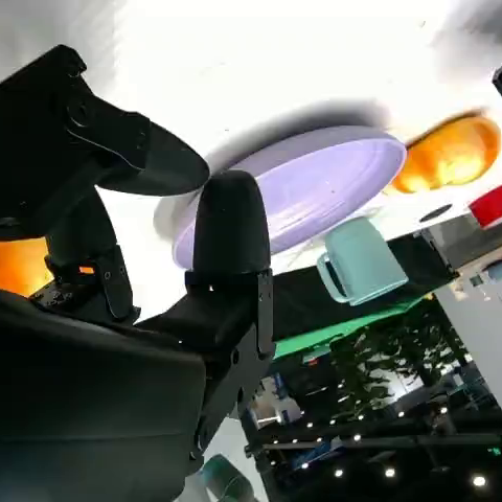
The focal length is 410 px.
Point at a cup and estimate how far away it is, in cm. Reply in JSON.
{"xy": [361, 263], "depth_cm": 50.0}
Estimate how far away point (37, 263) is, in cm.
22.9
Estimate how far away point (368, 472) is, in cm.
403.9
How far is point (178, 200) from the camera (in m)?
0.287
